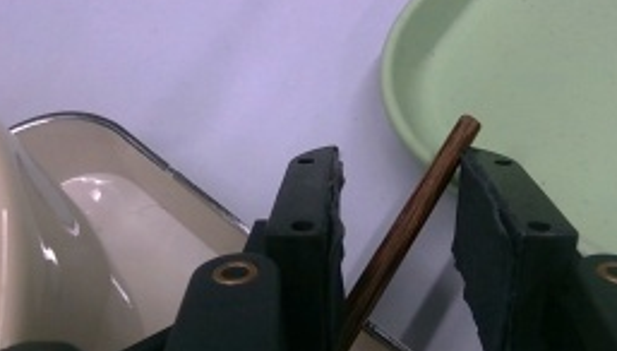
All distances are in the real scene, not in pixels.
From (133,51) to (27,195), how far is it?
0.112 m

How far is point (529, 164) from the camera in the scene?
0.117m

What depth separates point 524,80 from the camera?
0.416ft

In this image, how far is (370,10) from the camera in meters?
0.154

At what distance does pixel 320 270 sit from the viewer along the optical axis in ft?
0.249

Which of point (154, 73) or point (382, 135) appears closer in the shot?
point (382, 135)

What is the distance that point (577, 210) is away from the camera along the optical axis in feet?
0.357

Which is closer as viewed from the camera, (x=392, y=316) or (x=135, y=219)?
(x=392, y=316)

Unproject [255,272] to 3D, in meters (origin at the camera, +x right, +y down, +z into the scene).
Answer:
(-0.007, 0.014, 0.073)

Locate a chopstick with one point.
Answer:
(399, 246)

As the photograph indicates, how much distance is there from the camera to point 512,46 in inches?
5.21

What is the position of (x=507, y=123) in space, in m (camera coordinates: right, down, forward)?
(0.048, -0.013, 0.123)

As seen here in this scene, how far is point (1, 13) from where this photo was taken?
0.642 feet

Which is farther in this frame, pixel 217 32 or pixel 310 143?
pixel 217 32

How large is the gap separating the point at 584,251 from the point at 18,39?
0.605 feet

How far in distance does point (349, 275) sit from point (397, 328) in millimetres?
17

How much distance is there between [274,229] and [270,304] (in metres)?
0.014

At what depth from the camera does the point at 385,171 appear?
129 mm
